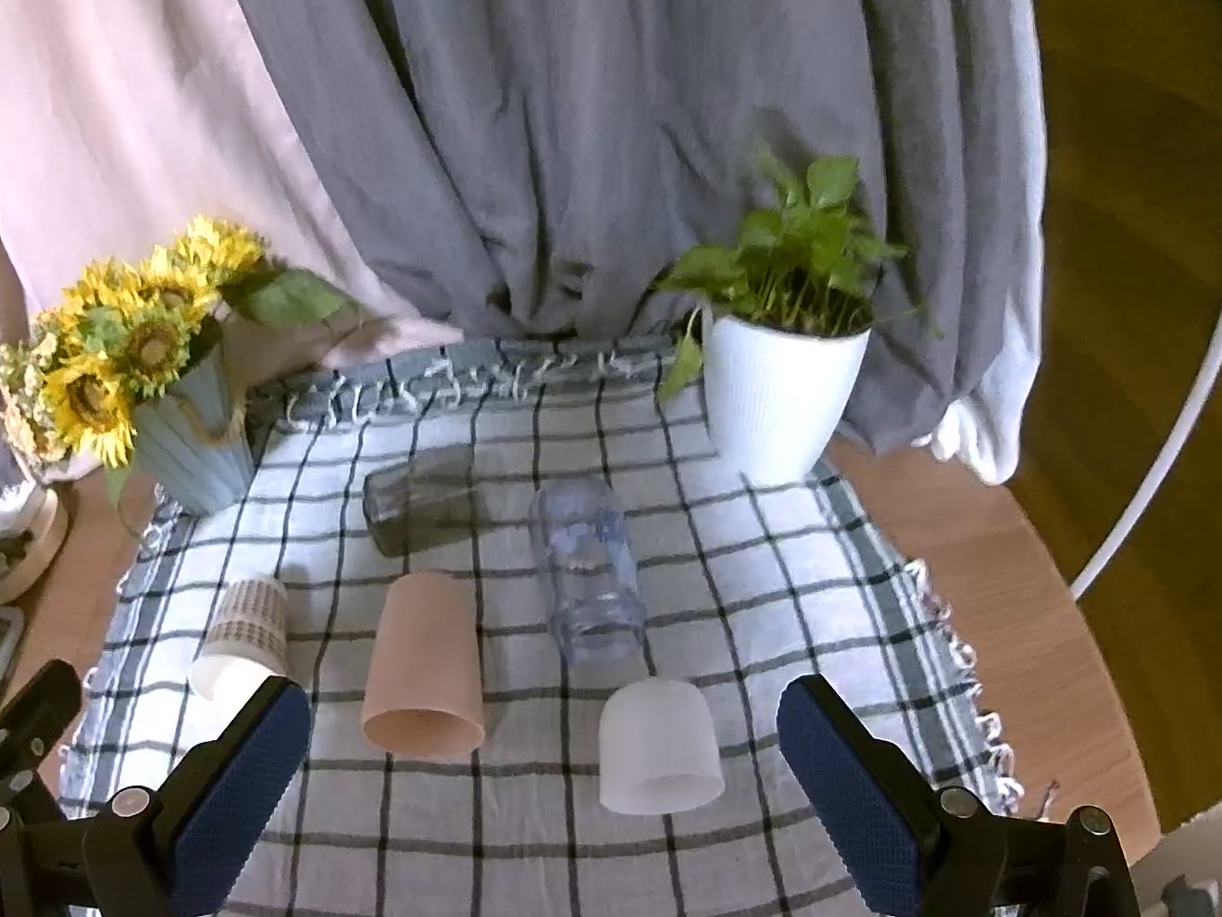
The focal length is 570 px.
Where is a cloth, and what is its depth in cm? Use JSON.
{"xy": [459, 914], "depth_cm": 26.4}
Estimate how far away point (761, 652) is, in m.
0.364
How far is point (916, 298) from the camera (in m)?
0.386
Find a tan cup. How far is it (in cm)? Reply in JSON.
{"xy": [423, 692], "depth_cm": 29.7}
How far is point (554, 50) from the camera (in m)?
0.340
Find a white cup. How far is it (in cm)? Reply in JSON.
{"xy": [660, 751], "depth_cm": 27.1}
